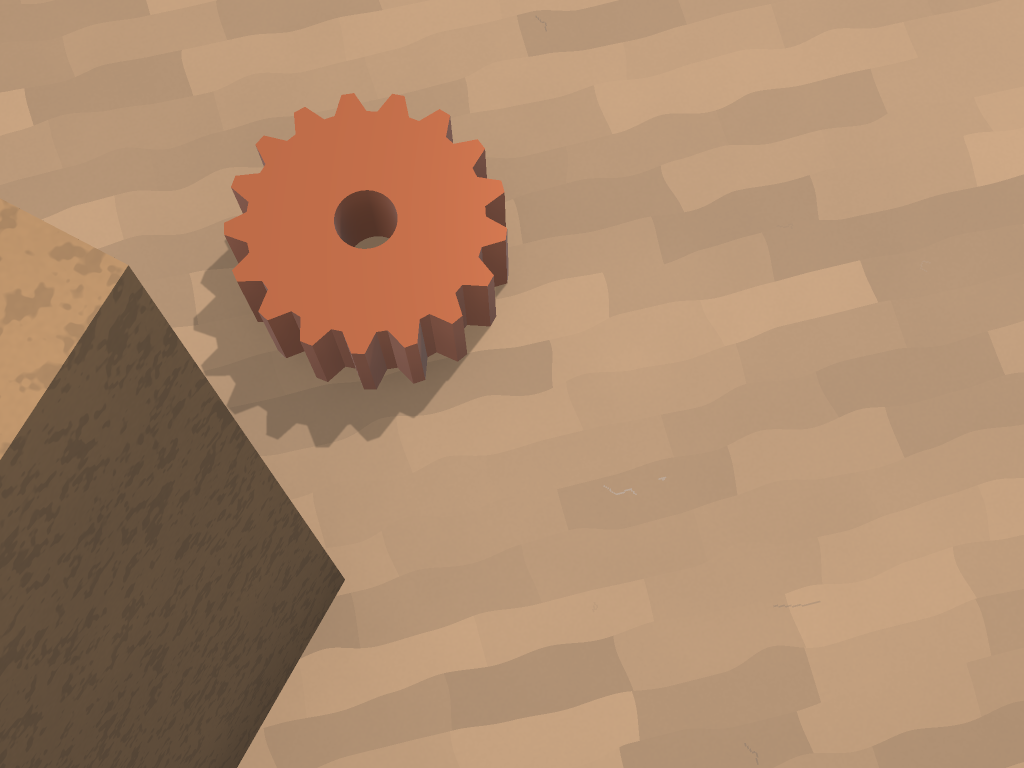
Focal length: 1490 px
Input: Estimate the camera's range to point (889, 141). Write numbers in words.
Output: thirty-three centimetres
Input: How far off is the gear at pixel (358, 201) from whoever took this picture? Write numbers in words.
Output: thirty centimetres
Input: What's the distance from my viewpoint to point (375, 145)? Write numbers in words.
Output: thirty centimetres
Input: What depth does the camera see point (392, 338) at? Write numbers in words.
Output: twenty-nine centimetres
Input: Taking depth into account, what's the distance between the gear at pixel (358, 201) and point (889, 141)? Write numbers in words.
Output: twelve centimetres
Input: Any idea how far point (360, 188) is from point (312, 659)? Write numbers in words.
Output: nine centimetres
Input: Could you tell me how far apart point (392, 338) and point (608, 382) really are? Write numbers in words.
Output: five centimetres
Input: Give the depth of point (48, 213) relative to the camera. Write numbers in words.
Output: thirty-two centimetres
